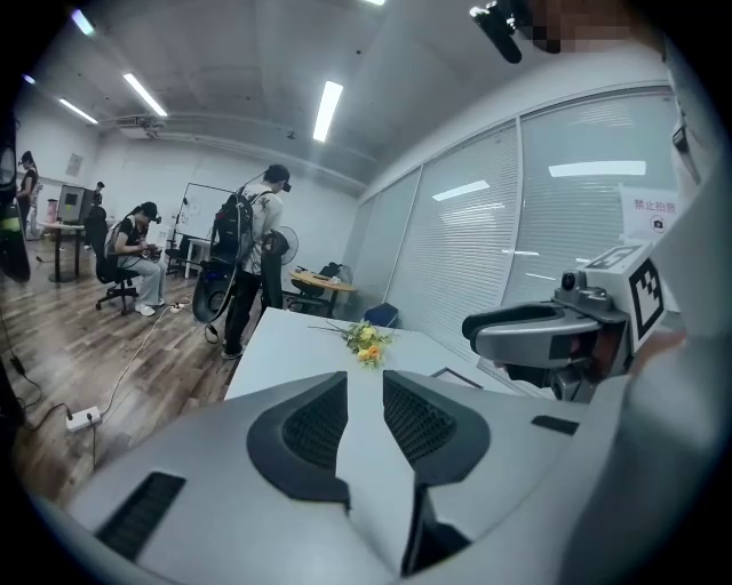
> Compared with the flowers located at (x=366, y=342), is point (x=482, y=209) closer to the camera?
Nope.
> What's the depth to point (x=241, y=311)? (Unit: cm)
Around 127.1 centimetres.
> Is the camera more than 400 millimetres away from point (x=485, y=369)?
Yep.
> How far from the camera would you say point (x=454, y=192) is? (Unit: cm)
Around 119.7 centimetres.
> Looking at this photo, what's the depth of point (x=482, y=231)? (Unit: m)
Around 0.935 metres.
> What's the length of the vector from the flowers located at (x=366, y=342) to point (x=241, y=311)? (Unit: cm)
Around 123.0 centimetres.
